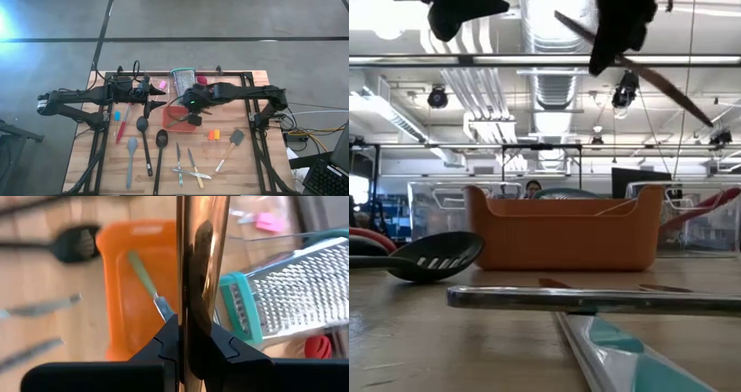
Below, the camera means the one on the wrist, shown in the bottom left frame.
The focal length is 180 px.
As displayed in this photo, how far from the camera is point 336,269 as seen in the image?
263mm

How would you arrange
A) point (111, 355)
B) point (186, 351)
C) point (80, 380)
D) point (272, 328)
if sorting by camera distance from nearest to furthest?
1. point (80, 380)
2. point (186, 351)
3. point (111, 355)
4. point (272, 328)

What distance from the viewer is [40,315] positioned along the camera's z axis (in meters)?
0.29

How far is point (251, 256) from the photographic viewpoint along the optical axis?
1.187 ft

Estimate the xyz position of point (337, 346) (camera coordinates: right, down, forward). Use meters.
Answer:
(0.319, 0.104, 0.357)

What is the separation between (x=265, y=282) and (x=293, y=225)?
21.2cm

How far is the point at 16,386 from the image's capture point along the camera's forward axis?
27.8cm

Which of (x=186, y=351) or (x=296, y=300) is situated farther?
(x=296, y=300)

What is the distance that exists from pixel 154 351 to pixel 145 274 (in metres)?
0.27

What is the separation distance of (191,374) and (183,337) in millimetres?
20

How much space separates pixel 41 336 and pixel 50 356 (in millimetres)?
37

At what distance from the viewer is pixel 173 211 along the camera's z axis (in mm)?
347

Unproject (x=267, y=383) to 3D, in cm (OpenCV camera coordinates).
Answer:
(2.0, 1.9, 4.0)

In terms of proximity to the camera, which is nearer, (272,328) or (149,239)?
(272,328)

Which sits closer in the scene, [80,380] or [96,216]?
[80,380]

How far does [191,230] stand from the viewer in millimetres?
63

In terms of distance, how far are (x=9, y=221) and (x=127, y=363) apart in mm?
397

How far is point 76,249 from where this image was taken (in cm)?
29.1

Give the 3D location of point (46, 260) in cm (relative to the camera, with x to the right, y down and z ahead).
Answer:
(-21.4, -5.6, 30.3)

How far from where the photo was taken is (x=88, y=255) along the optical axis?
0.963 ft

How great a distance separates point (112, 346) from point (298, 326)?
0.27m

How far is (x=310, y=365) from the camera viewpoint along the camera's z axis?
3.5cm

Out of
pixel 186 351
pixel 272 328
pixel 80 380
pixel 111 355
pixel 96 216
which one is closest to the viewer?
pixel 80 380
